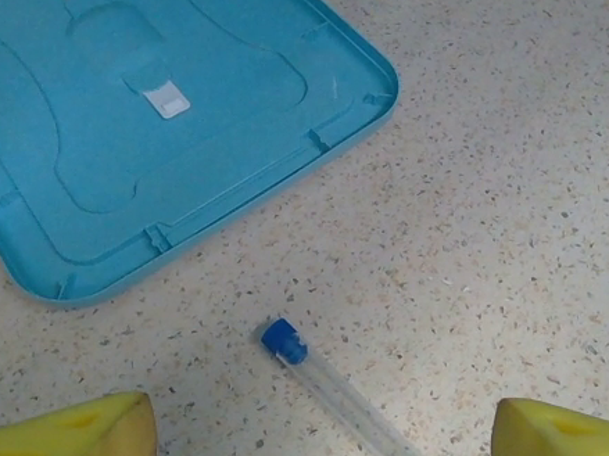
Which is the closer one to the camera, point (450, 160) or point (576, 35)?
point (450, 160)

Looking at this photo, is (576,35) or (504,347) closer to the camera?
(504,347)

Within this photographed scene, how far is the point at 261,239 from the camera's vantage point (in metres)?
0.29

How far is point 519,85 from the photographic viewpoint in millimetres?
345

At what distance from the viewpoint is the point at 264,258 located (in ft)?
0.94

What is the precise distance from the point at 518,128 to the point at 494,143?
21mm

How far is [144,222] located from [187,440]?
114 millimetres

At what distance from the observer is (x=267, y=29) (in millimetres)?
363

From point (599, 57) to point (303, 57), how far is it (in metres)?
0.20

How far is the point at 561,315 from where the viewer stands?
0.884ft

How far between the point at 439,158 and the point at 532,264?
8.0cm

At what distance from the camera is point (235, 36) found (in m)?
0.36

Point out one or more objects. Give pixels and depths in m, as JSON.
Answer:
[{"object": "lid", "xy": [121, 104], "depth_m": 0.331}, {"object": "tube", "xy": [378, 440], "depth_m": 0.238}, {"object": "table", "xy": [593, 173], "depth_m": 0.311}]

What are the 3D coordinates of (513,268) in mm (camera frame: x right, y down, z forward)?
(111, 21, 282)

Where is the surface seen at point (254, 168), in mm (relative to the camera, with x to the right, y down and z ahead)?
(-28, -34, 308)

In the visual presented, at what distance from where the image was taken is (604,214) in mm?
298

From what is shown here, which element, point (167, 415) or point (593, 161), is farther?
point (593, 161)

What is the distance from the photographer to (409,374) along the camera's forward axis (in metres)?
0.26
